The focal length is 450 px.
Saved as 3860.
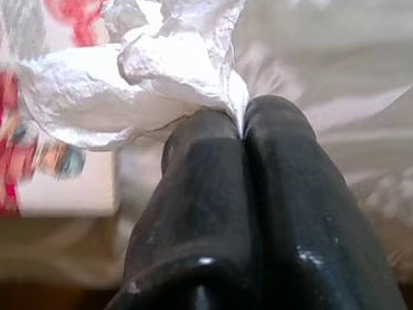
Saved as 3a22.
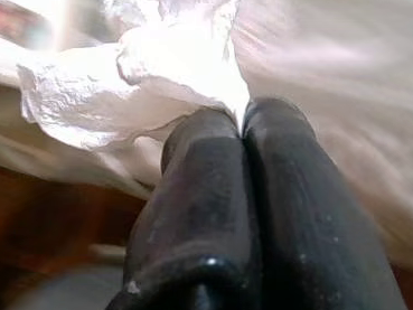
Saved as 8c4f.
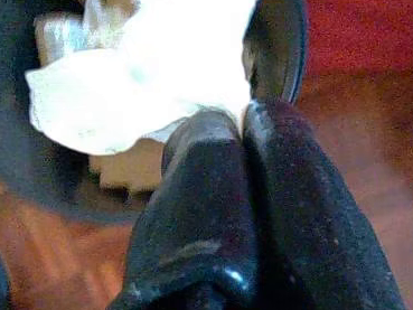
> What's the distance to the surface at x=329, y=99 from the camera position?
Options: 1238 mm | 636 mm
636 mm
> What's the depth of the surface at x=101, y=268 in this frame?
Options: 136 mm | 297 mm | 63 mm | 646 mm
646 mm
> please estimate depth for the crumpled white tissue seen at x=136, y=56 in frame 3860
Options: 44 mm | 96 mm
96 mm
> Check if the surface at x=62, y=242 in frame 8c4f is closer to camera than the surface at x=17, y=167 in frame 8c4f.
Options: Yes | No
No
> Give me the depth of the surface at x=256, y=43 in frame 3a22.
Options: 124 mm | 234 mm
234 mm
